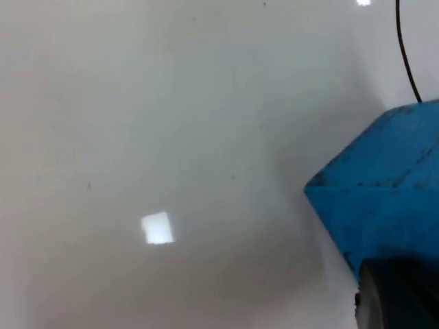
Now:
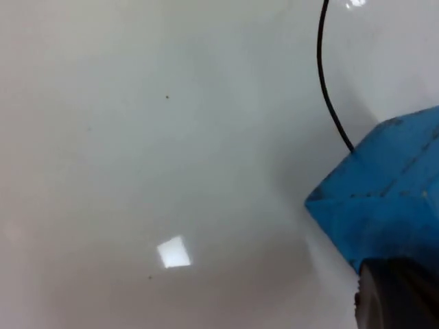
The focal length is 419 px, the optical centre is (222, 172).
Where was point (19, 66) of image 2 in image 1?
out of view
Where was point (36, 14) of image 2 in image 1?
out of view
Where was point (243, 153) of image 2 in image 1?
[322, 84]
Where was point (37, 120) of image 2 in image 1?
[146, 13]
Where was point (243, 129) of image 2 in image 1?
[324, 61]
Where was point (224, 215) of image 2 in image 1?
[300, 140]
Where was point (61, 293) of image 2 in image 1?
[155, 183]
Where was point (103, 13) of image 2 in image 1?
out of view
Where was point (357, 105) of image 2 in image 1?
[423, 59]
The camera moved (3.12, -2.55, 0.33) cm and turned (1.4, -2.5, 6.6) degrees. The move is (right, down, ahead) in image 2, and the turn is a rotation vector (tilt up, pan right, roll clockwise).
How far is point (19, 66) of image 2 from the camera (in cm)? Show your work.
Match in image 1: out of view, so can't triangulate
Depth ≈ 12.2 cm
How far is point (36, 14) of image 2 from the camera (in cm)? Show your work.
Match in image 1: out of view, so can't triangulate
Depth ≈ 12.6 cm
